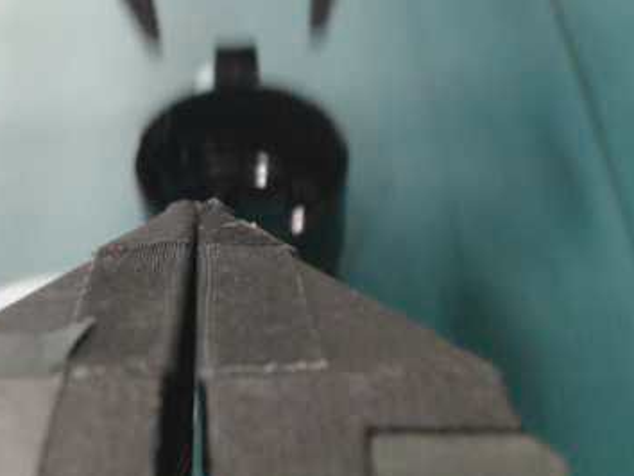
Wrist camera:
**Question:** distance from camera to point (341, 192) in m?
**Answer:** 0.381 meters

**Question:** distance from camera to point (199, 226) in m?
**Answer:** 0.139 meters

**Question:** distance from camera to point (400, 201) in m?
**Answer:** 0.452 meters

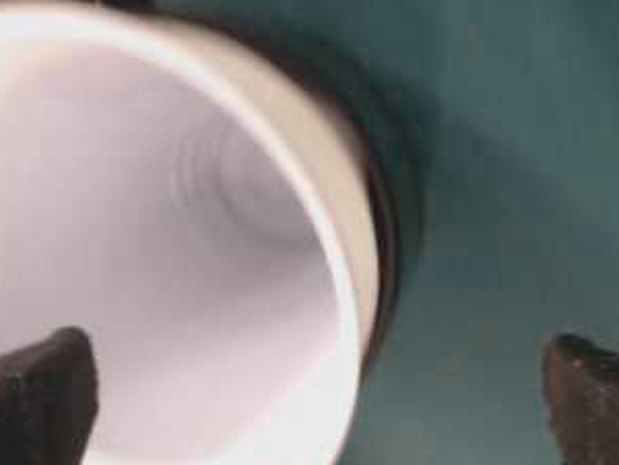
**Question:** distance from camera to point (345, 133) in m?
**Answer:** 0.192 meters

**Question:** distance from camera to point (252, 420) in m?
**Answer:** 0.211 meters

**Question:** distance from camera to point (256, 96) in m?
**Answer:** 0.168 meters

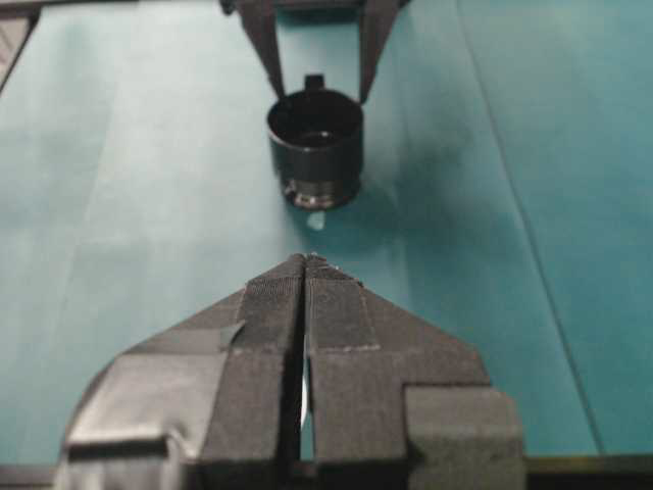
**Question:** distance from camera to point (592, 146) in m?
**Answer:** 0.538 meters

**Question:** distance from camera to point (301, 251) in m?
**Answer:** 0.481 meters

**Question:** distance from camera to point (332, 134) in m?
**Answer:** 0.534 meters

